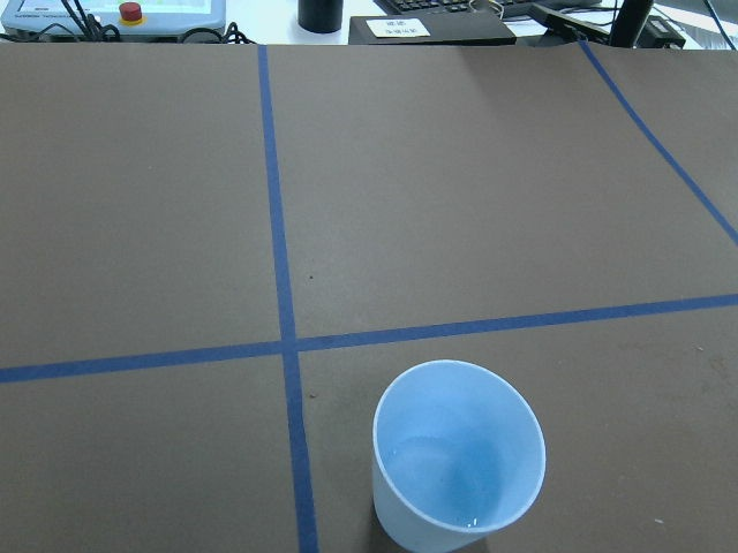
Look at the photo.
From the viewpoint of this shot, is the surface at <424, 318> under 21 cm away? Nope.
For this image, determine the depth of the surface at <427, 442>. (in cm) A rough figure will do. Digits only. 31
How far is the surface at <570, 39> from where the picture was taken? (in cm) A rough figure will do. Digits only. 81
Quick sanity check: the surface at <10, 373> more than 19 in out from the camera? Nope.
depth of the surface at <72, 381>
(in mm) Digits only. 317
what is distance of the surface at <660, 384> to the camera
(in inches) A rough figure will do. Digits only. 14
